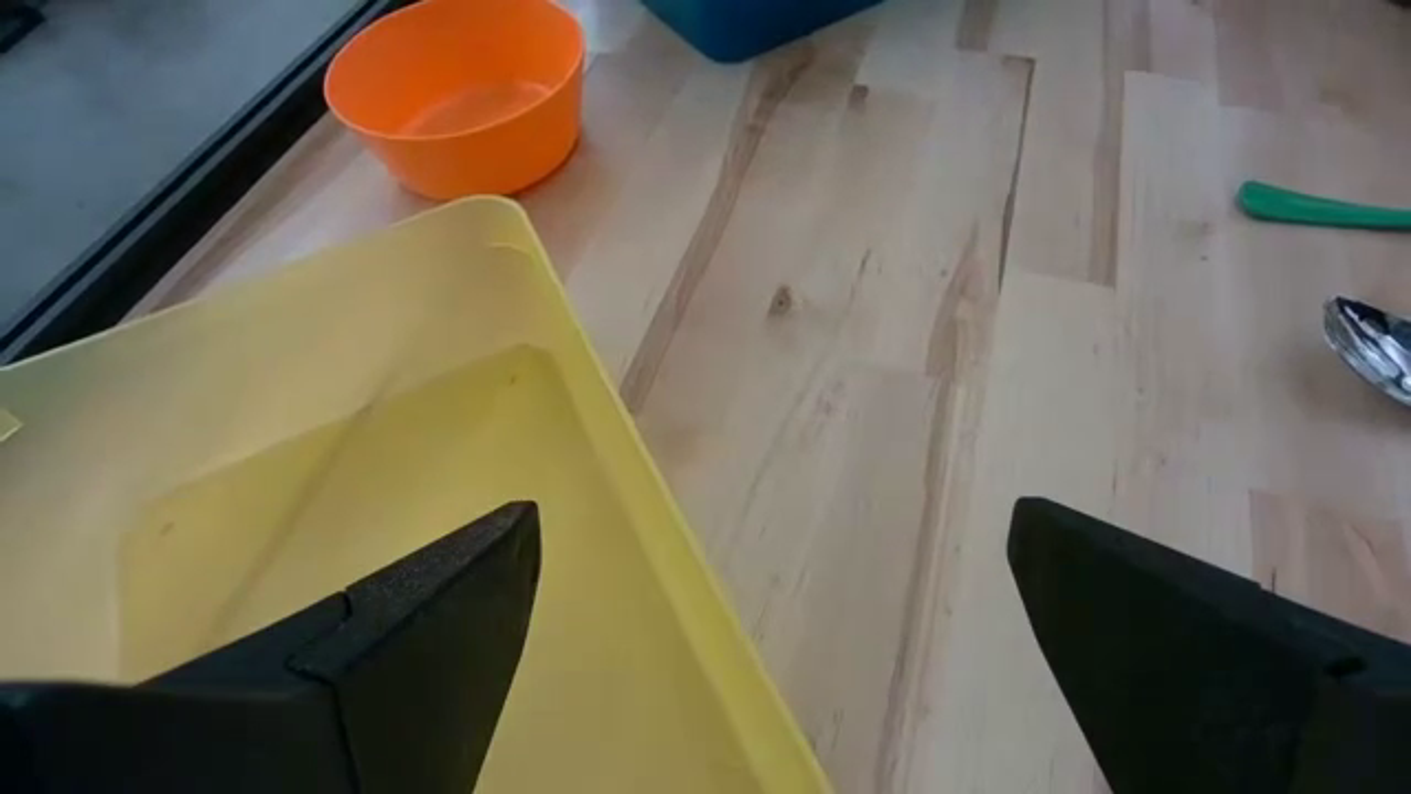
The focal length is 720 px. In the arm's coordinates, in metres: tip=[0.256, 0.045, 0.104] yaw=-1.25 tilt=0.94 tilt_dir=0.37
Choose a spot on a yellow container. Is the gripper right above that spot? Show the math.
Yellow container: at (334, 486)
Spot straight below the gripper: (775, 696)
Error right in the picture ≈ -0.157 m
Error up in the picture ≈ 0.074 m
Picture right, in the arm's axes = (cos(yaw), sin(yaw)) = (cos(-1.25), sin(-1.25)) = (0.315, -0.949)
Picture up, in the arm's axes = (-sin(yaw), cos(yaw)) = (0.949, 0.315)
Move = error right × picture right + error up × picture up = -0.157 × (0.315, -0.949) + 0.074 × (0.949, 0.315) = (0.021, 0.172) m
Goal = tip + move = (0.256, 0.045) + (0.021, 0.172) = (0.277, 0.217) m
Distance to move = √(0.021² + 0.172²) = 0.173 m
Lined up (within 0.02 m)? 0.173 ≥ 0.02, so no
